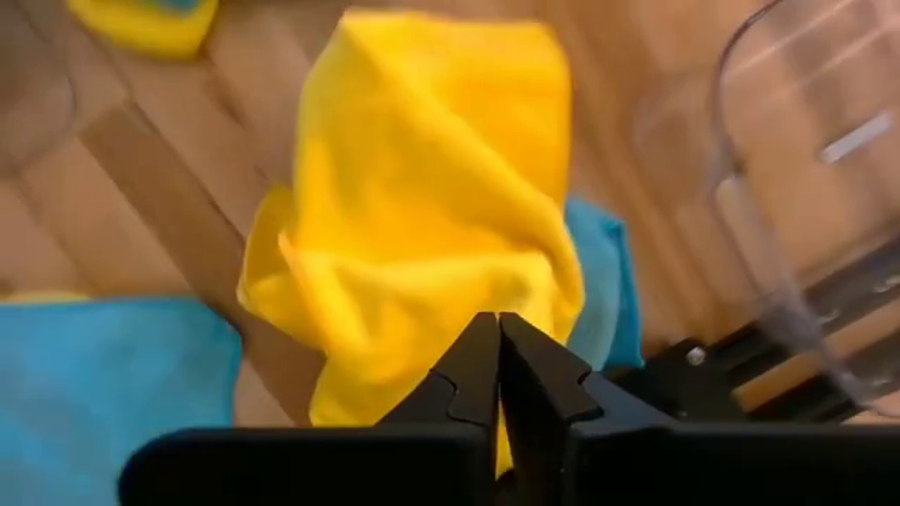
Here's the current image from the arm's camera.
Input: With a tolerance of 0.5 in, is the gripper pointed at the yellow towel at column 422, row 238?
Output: no
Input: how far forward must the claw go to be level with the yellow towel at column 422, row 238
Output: approx. 9.1 cm
